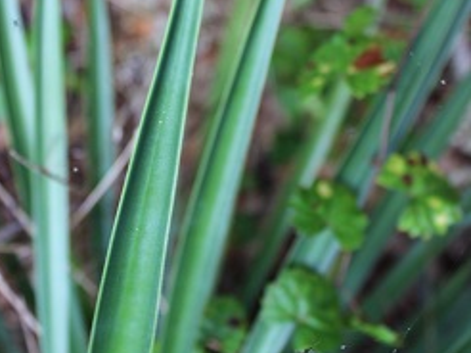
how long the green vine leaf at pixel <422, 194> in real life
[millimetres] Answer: 58
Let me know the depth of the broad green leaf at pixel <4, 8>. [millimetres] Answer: 958
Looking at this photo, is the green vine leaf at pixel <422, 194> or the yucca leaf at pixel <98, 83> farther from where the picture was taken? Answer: yucca leaf
